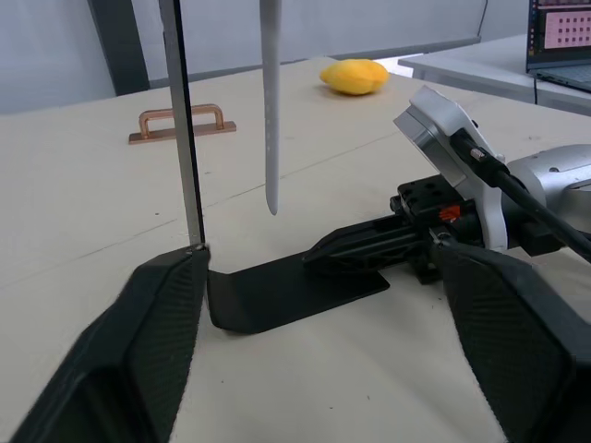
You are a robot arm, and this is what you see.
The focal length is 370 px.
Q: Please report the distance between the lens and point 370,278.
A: Point 370,278 appears at a camera distance of 0.248 m.
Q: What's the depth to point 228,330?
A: Measured from the camera, point 228,330 is 0.214 m away.
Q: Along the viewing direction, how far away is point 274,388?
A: The distance from the camera to point 274,388 comes out to 0.184 m.
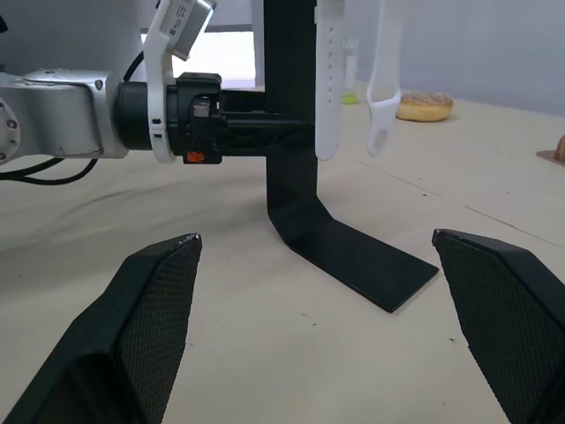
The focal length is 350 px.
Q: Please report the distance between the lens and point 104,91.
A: Point 104,91 appears at a camera distance of 0.225 m.
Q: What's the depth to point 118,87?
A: Measured from the camera, point 118,87 is 0.238 m away.
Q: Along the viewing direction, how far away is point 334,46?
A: The distance from the camera to point 334,46 comes out to 0.202 m.
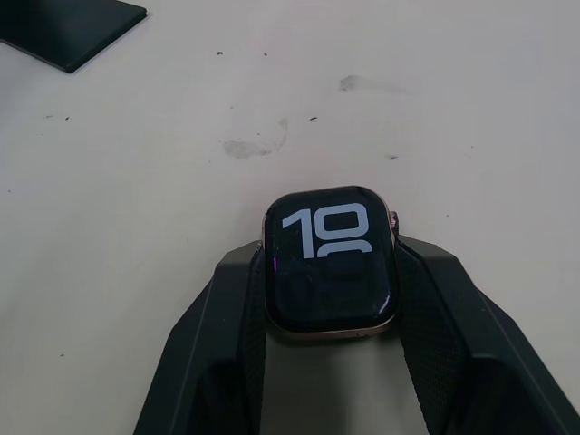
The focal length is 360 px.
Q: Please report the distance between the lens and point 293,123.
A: Point 293,123 appears at a camera distance of 0.146 m.
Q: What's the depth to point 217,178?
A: Measured from the camera, point 217,178 is 0.134 m away.
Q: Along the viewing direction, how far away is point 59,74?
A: The distance from the camera to point 59,74 comes out to 0.183 m.
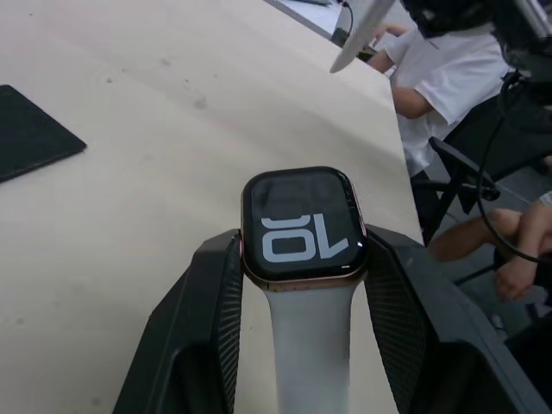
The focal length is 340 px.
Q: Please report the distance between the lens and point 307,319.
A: Point 307,319 appears at a camera distance of 0.085 m.
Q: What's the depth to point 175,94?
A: Measured from the camera, point 175,94 is 0.248 m away.
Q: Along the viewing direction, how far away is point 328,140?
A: The distance from the camera to point 328,140 comes out to 0.318 m.
